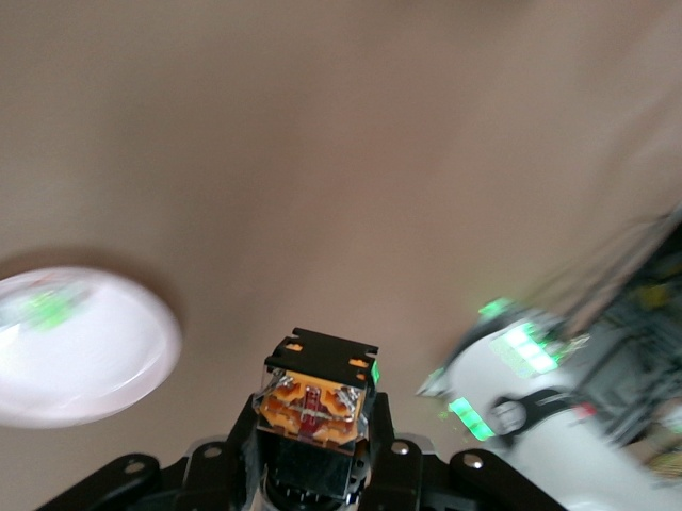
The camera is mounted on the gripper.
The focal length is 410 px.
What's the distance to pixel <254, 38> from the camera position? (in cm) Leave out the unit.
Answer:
31
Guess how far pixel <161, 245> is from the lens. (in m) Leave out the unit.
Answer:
0.38
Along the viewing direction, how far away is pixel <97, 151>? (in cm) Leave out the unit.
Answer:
32
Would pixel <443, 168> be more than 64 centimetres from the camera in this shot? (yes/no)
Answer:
No.
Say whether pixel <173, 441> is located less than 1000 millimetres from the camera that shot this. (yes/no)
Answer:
Yes.
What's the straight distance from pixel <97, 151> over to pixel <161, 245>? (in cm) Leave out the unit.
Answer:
10
